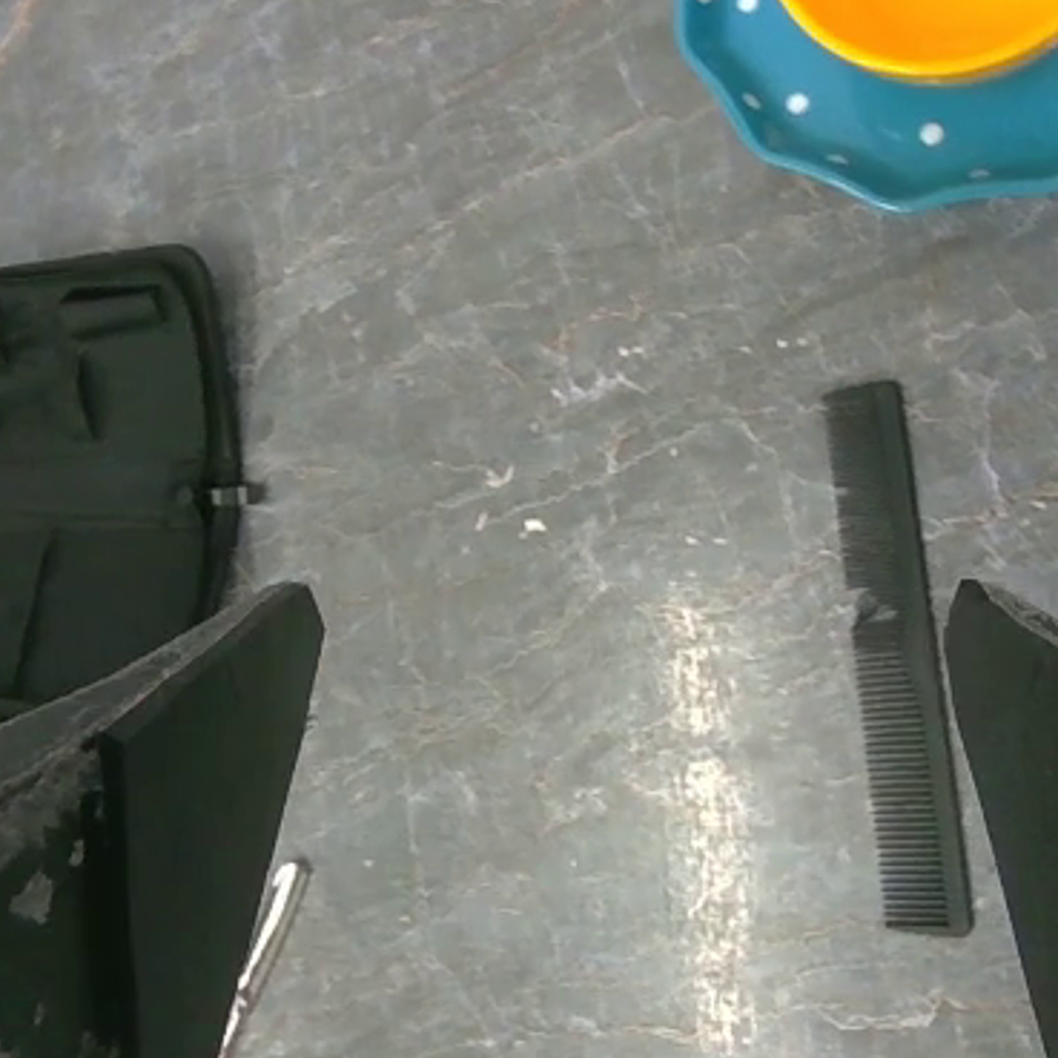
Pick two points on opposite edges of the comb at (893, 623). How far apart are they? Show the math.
True size ≈ 18.3 cm
Opposite edges: (864, 386), (931, 932)
Size in pixels = √((931 − 864)² + (932 − 386)²) = 550 px
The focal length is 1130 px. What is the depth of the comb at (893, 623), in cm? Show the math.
Depth = focal length × true size / size in pixels = 1130 × 18.3 / 550 = 37.6 cm
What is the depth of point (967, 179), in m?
0.362
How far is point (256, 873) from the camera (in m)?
0.127
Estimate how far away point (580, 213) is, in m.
0.430
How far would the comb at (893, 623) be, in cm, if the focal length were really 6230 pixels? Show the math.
Depth = focal length × true size / size in pixels = 6230 × 18.3 / 550 = 207.3 cm
